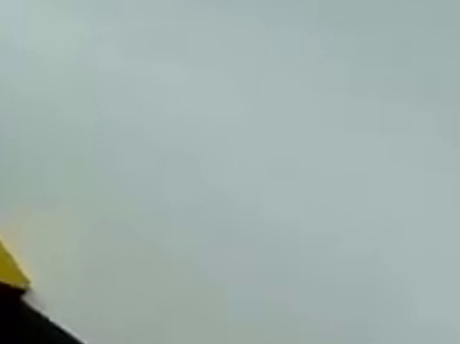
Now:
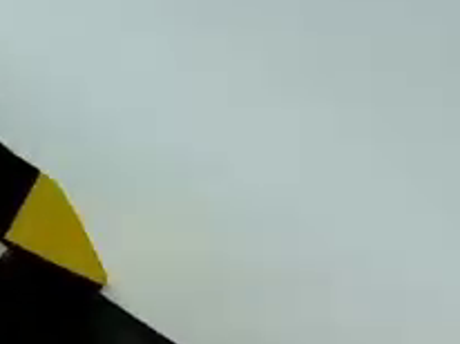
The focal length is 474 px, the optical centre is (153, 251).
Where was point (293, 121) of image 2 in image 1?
[224, 120]
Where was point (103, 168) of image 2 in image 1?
[39, 176]
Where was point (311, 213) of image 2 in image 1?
[237, 214]
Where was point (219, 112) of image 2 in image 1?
[151, 115]
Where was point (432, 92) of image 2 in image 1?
[377, 82]
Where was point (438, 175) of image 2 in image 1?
[379, 169]
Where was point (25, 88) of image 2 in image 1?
out of view
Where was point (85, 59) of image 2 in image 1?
[30, 69]
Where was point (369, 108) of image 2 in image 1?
[306, 102]
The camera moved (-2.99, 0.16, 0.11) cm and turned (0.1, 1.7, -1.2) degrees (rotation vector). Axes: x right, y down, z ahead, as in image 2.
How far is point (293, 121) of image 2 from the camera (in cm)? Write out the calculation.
In image 1: (224, 120)
Lens distortion: too large to triangulate
Estimated depth: about 16.3 cm
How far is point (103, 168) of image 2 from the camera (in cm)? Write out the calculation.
In image 1: (39, 176)
Lens distortion: small
Without the rotation = (39, 176) rotated by (-0.1, -1.7, 1.2) degrees = (26, 174)
Parallax in x = 26 - 103 = -77 px
Pixels from centre = 26 - 153 = -127 px
Depth = (focal length * move right - pixels from centre * move ahead) / parallax = (474 * (-2.99) - (-127) * 0.11) / (-77) = (-1417.26 - (-13.97)) / (-77) = -1403.29 / (-77) = 18.2 cm
